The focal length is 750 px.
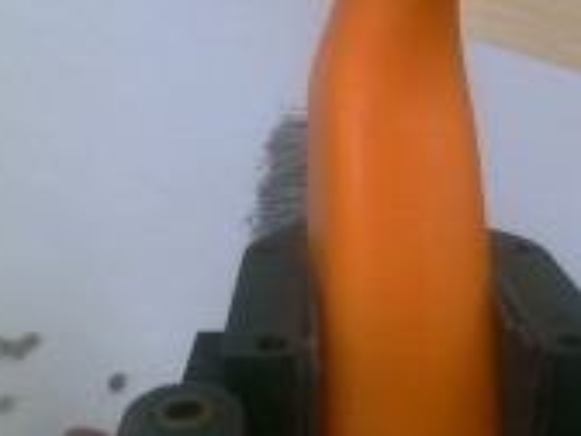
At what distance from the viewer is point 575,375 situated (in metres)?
0.072

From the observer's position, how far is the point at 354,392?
3.22 inches

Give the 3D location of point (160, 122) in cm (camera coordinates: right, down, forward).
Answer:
(-5.3, -3.9, 31.6)

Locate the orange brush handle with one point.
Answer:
(402, 264)

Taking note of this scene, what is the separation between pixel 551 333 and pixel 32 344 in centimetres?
19.7

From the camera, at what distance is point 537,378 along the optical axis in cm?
7.3

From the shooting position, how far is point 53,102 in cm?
33.1

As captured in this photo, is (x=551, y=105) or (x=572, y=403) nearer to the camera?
(x=572, y=403)

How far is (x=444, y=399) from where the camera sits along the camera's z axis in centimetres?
8.1

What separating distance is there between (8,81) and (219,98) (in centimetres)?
9.8

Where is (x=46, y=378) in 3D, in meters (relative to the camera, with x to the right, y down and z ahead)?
(-0.073, 0.049, 0.228)

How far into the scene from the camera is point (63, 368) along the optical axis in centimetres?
23.0

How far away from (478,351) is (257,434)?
0.026 metres

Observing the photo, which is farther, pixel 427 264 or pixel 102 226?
pixel 102 226

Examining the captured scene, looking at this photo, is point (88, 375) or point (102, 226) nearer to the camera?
point (88, 375)

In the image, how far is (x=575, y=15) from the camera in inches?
15.64

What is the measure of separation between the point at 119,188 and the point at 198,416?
0.228 metres

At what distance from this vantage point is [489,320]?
0.085m
